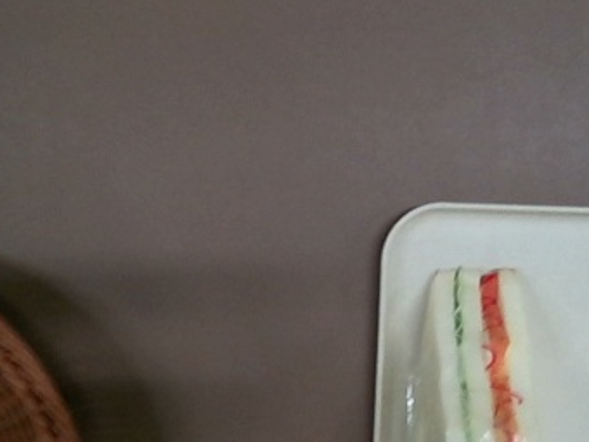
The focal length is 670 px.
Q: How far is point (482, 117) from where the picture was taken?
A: 0.399 meters
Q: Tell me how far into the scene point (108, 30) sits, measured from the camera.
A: 0.410 meters
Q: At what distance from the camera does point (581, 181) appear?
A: 0.396 meters
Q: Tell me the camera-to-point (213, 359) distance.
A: 0.415 meters
